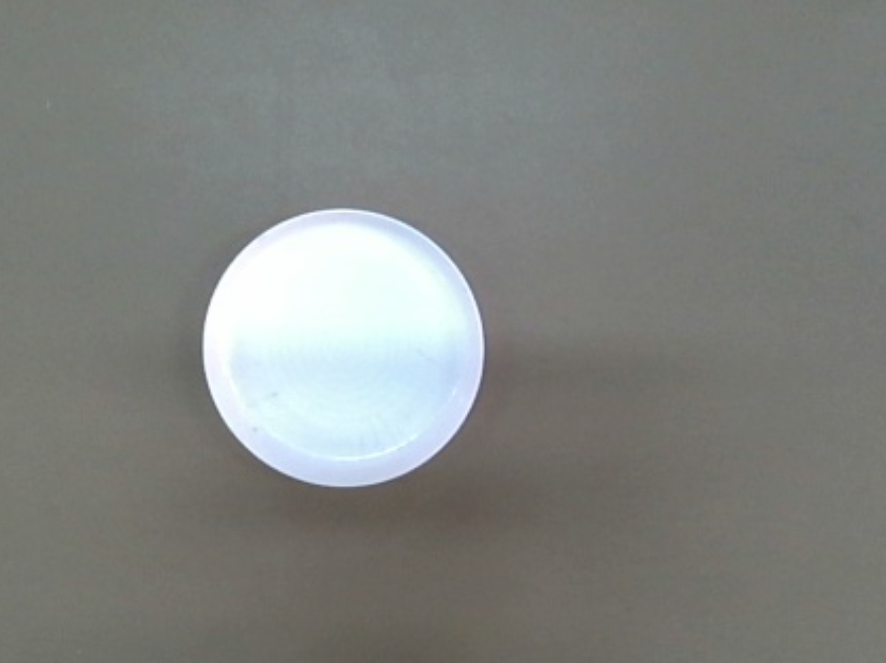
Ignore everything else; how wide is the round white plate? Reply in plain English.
Looks like 186 mm.
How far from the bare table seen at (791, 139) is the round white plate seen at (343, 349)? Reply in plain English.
About 320 mm.
